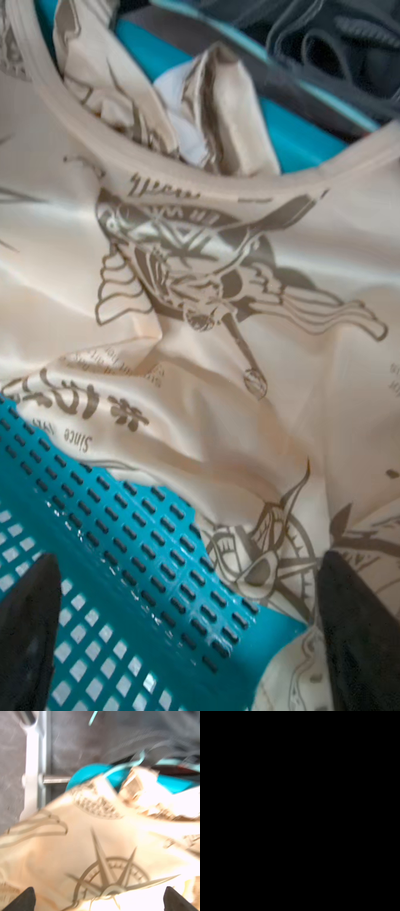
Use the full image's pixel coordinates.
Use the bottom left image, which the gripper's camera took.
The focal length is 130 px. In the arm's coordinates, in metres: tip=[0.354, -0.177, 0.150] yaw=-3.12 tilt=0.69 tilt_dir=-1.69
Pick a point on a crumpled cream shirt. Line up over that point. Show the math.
Crumpled cream shirt: pixel (79, 850)
Going straight down, the gripper lands at: (98, 885)
Offset right in the picture ≈ -0.016 m
Offset up in the picture ≈ 0.028 m
Picture right, in the arm's axes = (cos(yaw), sin(yaw)) = (cos(-3.12), sin(-3.12)) = (-1.000, -0.022)
Picture up, in the arm's axes = (-sin(yaw), cos(yaw)) = (0.022, -1.000)
Move = offset right · picture right + offset up · picture up = -0.016 · (-1.000, -0.022) + 0.028 · (0.022, -1.000) = (0.017, -0.028) m
New position = tip + move = (0.354, -0.177) + (0.017, -0.028) = (0.371, -0.205) m
Length of the move = √(0.017² + (-0.028)²) = 0.033 m
Already lined up (within 0.02 m)? 0.033 ≥ 0.02, so no
